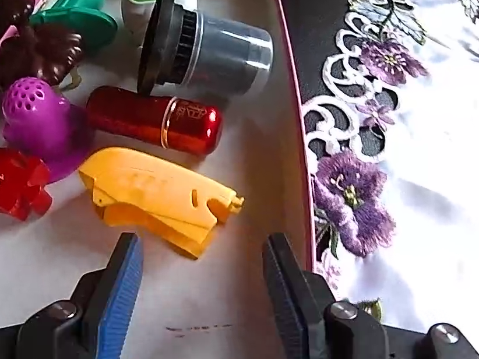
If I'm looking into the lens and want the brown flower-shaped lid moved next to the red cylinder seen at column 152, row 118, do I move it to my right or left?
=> left
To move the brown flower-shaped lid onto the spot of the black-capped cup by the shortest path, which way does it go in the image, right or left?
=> right
